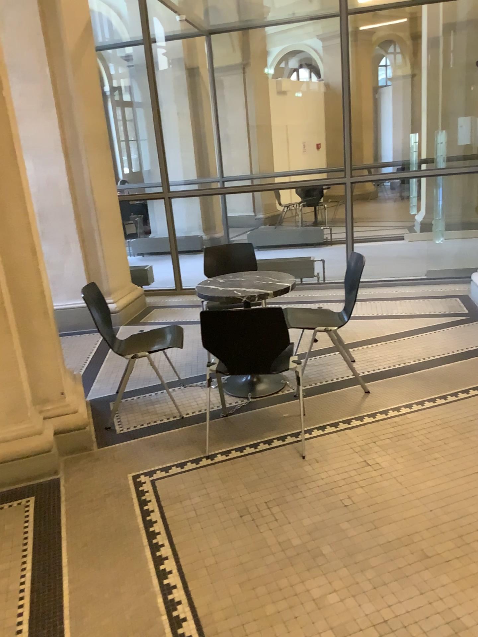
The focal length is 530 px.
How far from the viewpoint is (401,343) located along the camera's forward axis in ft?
13.3

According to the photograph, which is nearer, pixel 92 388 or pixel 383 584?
pixel 383 584

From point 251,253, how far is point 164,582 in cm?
288

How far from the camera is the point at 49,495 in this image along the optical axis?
2584mm

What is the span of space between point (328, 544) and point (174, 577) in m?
0.61

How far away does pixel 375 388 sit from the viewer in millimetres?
3381

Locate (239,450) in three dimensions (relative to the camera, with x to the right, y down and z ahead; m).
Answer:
(0.01, 0.73, 2.80)

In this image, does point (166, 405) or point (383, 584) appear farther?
point (166, 405)

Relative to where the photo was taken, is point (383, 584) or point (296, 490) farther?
point (296, 490)

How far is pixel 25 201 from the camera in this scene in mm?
2734

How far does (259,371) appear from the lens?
8.77ft

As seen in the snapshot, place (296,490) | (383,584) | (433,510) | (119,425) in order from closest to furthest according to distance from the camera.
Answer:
(383,584) < (433,510) < (296,490) < (119,425)

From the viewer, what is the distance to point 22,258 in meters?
2.70

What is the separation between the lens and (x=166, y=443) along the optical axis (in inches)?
116

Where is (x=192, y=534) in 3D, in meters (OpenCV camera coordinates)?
(-0.19, 0.93, 2.20)

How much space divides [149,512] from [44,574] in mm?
482

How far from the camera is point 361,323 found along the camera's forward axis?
4566mm

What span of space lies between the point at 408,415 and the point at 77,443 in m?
1.84

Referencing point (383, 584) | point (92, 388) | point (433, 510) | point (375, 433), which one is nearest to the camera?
point (383, 584)

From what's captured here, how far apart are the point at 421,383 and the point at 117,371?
2.23 m

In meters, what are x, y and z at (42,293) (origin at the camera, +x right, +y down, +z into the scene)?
(-1.04, -0.10, 2.81)

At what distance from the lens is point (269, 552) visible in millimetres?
2068

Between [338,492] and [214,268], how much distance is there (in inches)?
90.6
